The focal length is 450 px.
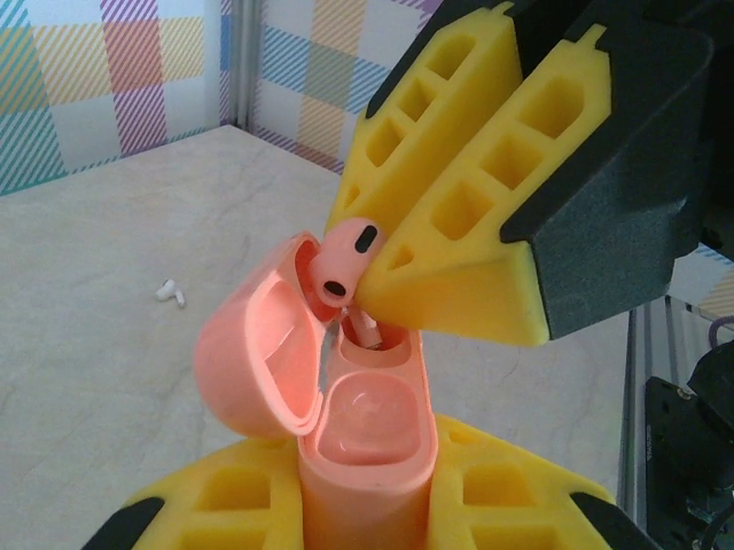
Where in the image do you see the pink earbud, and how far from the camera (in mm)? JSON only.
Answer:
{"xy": [344, 258], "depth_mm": 93}

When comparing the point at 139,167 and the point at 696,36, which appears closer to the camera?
the point at 696,36

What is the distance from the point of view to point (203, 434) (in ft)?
1.136

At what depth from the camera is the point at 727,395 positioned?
0.342 metres

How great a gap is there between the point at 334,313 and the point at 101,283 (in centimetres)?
43.4

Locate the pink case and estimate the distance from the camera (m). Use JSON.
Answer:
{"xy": [367, 458], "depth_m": 0.065}

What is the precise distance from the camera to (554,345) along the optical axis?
517mm

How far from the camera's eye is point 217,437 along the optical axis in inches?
13.69

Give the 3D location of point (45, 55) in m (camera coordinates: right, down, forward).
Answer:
(-0.367, -0.257, 0.518)

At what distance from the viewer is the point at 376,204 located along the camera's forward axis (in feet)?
0.333

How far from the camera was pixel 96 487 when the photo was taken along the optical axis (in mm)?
302

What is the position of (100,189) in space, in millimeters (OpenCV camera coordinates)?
(-332, -111, 570)

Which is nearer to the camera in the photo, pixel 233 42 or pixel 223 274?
pixel 223 274

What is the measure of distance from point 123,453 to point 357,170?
0.315 metres

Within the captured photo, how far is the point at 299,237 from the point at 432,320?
0.033 metres

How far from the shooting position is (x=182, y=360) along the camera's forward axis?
1.298 ft

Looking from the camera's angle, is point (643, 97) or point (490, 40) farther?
point (490, 40)

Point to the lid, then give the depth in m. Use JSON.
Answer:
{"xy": [258, 361], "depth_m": 0.056}

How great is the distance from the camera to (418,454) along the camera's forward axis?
0.064 m

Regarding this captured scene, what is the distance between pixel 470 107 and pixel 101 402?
365 millimetres
